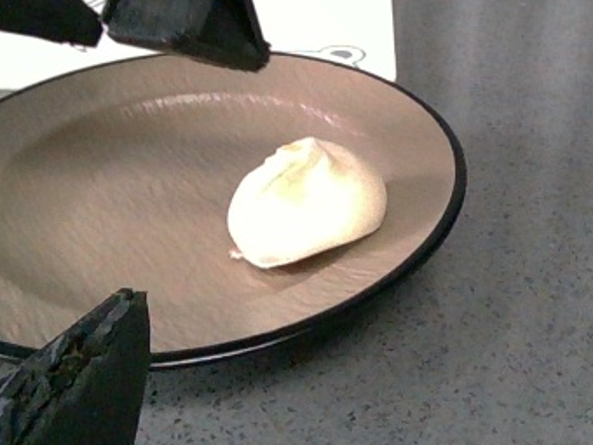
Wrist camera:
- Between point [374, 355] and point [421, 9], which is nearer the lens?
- point [374, 355]
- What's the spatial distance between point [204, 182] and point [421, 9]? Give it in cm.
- 34.4 cm
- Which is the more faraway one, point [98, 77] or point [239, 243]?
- point [98, 77]
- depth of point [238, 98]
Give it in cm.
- 35.8 cm
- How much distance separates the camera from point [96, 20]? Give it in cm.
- 27.7 cm
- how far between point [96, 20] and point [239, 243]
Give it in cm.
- 10.7 cm
